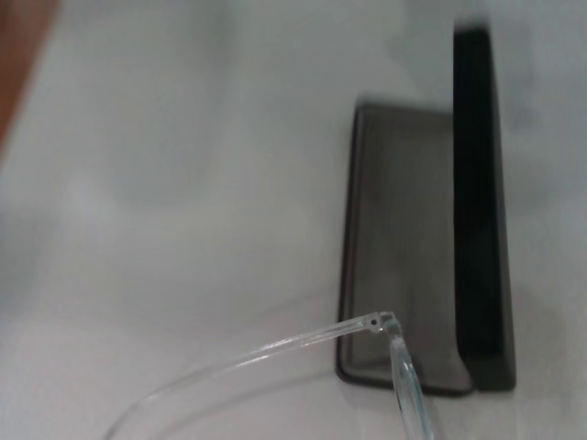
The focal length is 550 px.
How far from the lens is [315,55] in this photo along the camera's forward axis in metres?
0.352

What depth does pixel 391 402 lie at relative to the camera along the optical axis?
0.886 ft

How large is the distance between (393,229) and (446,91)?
10.2cm

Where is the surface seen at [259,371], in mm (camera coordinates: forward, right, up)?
(271, -20, -73)

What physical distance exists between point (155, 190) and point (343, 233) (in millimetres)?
107

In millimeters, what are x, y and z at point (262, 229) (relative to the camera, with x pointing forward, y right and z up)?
(307, -20, -5)

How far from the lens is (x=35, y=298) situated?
27.6 centimetres

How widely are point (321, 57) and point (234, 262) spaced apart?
14.6cm

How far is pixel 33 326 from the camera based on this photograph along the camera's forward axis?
0.885 ft

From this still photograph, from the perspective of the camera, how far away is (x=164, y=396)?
0.262 meters

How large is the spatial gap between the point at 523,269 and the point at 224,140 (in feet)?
0.608

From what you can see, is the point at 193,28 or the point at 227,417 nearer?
the point at 227,417

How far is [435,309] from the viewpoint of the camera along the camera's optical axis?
291 millimetres

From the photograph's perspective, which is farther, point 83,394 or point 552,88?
point 552,88

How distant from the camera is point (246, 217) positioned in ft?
1.015

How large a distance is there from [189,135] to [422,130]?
140 mm

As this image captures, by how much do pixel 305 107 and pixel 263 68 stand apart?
0.038m

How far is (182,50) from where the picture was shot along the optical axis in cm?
34.6

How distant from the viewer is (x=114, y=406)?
0.258 metres

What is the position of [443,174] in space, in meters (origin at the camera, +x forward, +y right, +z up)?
(0.327, 0.084, 0.027)

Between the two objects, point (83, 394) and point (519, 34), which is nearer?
point (83, 394)
